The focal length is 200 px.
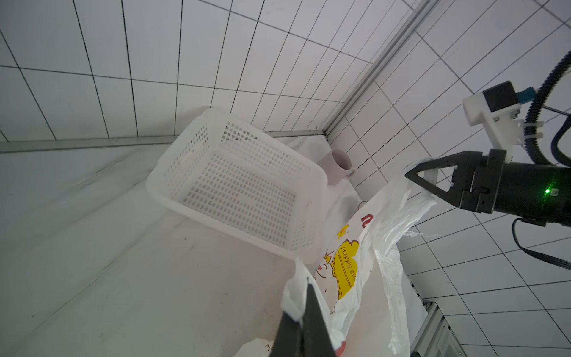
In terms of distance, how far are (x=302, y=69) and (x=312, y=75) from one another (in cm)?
4.5

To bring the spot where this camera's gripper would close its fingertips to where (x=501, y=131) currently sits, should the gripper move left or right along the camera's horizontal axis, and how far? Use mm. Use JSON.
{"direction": "right", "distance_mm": 247}

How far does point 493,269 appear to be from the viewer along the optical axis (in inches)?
21.42

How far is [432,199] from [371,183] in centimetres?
50.8

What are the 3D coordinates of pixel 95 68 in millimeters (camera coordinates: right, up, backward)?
(-348, 181, -349)

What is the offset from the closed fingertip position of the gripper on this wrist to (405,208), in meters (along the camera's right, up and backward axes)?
(0.157, 0.012, -0.191)

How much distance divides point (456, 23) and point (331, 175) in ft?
1.660

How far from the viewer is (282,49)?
0.487 meters

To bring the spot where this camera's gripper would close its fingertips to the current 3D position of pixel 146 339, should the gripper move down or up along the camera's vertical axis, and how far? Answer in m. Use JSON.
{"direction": "down", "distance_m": 0.184}

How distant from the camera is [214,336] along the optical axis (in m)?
0.356

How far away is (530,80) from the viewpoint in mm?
449

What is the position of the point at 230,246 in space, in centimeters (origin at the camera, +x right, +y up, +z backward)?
(-14.4, -14.1, -44.5)

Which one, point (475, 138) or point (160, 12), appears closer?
point (160, 12)

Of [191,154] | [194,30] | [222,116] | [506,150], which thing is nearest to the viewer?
[506,150]

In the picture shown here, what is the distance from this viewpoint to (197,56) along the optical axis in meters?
0.408

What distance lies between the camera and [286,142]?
715 millimetres

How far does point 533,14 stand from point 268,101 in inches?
24.88

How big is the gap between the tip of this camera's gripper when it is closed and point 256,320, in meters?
0.379

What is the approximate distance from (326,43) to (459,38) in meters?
0.352

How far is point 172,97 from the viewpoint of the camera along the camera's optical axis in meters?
0.453

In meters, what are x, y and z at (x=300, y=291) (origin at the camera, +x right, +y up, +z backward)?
(0.002, -0.045, -0.085)

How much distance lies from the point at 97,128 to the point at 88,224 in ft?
0.665

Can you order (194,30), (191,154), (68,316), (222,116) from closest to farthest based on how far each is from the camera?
(68,316), (194,30), (191,154), (222,116)

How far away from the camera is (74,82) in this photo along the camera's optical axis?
35.0 cm

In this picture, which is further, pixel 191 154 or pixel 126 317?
pixel 191 154

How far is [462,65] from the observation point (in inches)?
21.01

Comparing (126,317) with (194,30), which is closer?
(126,317)
